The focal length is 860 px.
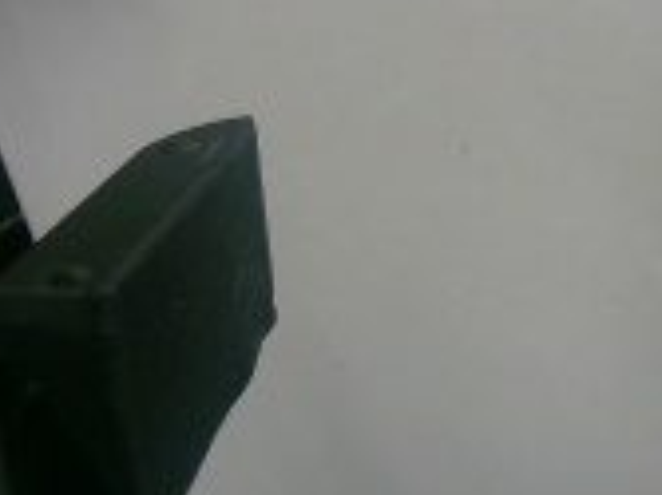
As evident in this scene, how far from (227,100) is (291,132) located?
28mm

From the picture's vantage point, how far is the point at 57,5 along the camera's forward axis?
32.5 cm

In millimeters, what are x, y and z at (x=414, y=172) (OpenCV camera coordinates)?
(22, -19, 221)

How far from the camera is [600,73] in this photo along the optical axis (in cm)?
20.5

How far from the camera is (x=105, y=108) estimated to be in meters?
0.289

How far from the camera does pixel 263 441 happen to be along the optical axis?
211mm

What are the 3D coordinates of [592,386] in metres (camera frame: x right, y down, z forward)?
(0.055, 0.029, 0.176)

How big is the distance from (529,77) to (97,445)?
0.165m

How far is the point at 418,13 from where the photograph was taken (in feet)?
0.795

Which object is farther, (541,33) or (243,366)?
(541,33)

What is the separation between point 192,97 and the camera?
273mm

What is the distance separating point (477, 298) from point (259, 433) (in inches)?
2.37

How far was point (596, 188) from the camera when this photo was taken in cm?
19.3

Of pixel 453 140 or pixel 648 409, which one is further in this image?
pixel 453 140

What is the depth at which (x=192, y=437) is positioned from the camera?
0.289 feet

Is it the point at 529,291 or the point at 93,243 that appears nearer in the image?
the point at 93,243

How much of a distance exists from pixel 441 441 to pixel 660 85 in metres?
0.098

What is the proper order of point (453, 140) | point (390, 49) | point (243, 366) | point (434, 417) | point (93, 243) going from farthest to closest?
point (390, 49), point (453, 140), point (434, 417), point (243, 366), point (93, 243)

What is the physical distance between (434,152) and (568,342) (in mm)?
64

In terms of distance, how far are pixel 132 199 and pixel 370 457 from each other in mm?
123

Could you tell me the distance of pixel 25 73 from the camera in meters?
0.316

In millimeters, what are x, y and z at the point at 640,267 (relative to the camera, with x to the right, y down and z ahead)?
(67, 5, 180)

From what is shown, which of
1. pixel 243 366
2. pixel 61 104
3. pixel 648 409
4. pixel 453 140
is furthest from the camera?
pixel 61 104
